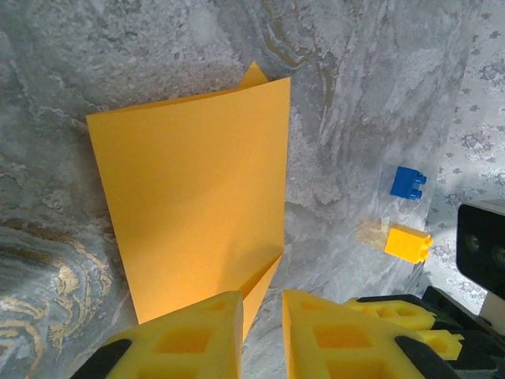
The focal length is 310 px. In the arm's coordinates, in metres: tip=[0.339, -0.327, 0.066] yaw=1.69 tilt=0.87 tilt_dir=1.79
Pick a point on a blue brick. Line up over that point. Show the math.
Blue brick: pixel (408, 182)
Going straight down, the gripper lands at: (171, 252)
Gap right in the picture ~ 0.274 m
Gap up in the picture ~ -0.043 m (as if seen from straight overhead; perspective puts the point's pixel above the landing spot)
Picture right, in the arm's axes = (cos(yaw), sin(yaw)) = (cos(1.69), sin(1.69)) = (-0.119, 0.993)
Picture up, in the arm's axes = (-sin(yaw), cos(yaw)) = (-0.993, -0.119)
Move = gap right * picture right + gap up * picture up = 0.274 * (-0.119, 0.993) + (-0.043) * (-0.993, -0.119) = (0.010, 0.277) m
New position = tip + move = (0.339, -0.327) + (0.010, 0.277) = (0.349, -0.050) m
Distance to move = sqrt(0.010**2 + 0.277**2) = 0.277 m
Lined up to begin with (within 0.02 m)? 0.277 >= 0.02, so no
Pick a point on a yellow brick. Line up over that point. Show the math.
Yellow brick: pixel (407, 242)
Going straight down, the gripper lands at: (171, 252)
Gap right in the picture ~ 0.294 m
Gap up in the picture ~ -0.121 m (as if seen from straight overhead; perspective puts the point's pixel above the landing spot)
Picture right, in the arm's axes = (cos(yaw), sin(yaw)) = (cos(1.69), sin(1.69)) = (-0.119, 0.993)
Picture up, in the arm's axes = (-sin(yaw), cos(yaw)) = (-0.993, -0.119)
Move = gap right * picture right + gap up * picture up = 0.294 * (-0.119, 0.993) + (-0.121) * (-0.993, -0.119) = (0.085, 0.306) m
New position = tip + move = (0.339, -0.327) + (0.085, 0.306) = (0.424, -0.021) m
Distance to move = sqrt(0.085**2 + 0.306**2) = 0.318 m
Lined up to begin with (within 0.02 m)? 0.318 >= 0.02, so no
